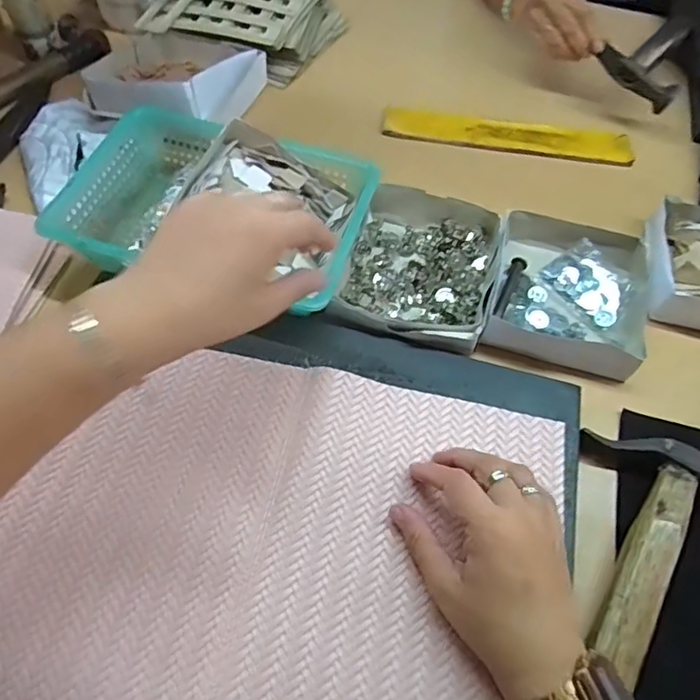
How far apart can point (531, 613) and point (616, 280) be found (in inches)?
12.68

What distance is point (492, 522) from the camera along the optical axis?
1.060ft

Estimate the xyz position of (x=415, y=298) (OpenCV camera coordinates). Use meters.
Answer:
(0.059, -0.046, 0.496)

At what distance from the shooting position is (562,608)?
0.307m

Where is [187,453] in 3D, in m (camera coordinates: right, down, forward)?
(-0.114, 0.073, 0.391)

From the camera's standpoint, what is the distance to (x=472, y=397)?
42.6 cm

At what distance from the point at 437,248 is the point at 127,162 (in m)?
0.302

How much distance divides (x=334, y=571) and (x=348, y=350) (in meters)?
0.167

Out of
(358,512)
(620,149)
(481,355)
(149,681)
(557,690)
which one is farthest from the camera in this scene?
(620,149)

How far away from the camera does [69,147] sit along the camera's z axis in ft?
1.773

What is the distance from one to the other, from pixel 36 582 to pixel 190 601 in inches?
3.77

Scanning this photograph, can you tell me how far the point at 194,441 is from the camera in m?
0.395

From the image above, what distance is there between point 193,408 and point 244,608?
0.144m

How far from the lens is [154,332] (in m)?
0.283

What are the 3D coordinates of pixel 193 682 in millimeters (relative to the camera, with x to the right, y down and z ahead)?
(-90, 191, 319)

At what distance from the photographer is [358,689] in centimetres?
32.2

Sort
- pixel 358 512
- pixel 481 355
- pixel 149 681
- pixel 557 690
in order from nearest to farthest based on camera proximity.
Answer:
pixel 557 690
pixel 149 681
pixel 358 512
pixel 481 355

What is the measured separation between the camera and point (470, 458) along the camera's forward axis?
36.7 cm

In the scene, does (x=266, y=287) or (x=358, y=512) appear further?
(x=358, y=512)

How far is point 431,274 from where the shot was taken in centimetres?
51.1

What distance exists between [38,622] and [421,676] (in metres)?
0.230

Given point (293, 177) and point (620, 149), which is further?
point (620, 149)

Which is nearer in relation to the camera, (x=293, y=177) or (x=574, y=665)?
(x=574, y=665)
